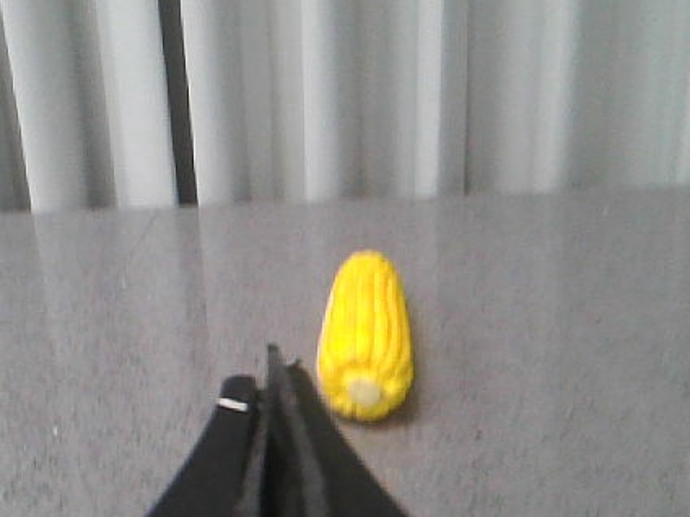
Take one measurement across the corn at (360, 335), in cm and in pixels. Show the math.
Actual size: about 4.8 cm
Opposite edges: (321, 335), (409, 335)
Apparent size = 409 - 321 = 88 px
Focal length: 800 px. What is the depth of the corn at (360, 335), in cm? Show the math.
Depth = focal length * actual size / apparent size = 800 * 4.8 / 88 = 43.6 cm
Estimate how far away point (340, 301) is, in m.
0.469
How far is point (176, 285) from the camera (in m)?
0.622
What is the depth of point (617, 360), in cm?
46.7
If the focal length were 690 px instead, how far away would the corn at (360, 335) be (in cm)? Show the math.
Depth = focal length * actual size / apparent size = 690 * 4.8 / 88 = 37.6 cm
